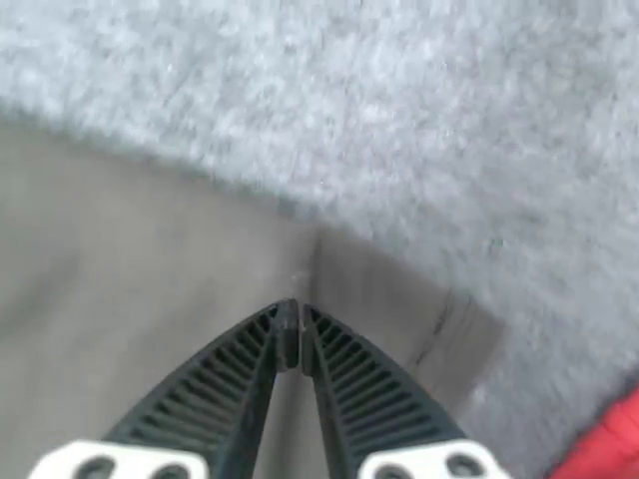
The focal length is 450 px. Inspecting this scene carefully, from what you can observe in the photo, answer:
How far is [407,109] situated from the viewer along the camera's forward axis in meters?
0.147

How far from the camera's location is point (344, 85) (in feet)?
0.472

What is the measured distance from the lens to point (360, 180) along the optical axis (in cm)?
14.8

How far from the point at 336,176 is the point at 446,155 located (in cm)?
3.7

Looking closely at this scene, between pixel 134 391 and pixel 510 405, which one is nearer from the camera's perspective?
pixel 134 391

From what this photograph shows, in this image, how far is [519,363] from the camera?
0.162m

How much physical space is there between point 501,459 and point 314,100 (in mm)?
144

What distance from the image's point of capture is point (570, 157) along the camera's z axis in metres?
0.154

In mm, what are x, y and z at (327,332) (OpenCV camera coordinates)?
(0, 24, 118)

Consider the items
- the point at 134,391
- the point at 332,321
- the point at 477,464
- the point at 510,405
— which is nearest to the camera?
the point at 477,464

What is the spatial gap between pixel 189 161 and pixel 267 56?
0.134 ft

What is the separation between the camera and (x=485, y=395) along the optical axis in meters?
0.162

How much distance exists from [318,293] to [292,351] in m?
0.031

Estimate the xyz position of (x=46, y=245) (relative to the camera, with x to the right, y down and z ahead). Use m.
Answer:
(-0.088, 0.002, 0.140)

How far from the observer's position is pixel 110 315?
14.5cm

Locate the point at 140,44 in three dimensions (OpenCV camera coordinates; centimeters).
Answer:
(-5.7, -5.9, 13.6)

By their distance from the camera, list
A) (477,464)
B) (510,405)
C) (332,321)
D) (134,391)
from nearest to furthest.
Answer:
(477,464), (332,321), (134,391), (510,405)

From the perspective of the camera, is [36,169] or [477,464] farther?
[36,169]

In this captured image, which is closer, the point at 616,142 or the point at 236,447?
the point at 236,447

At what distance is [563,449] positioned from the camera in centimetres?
16.8

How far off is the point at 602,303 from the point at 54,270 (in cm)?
18.6

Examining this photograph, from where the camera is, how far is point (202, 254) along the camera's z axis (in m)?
0.146

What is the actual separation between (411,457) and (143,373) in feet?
0.326
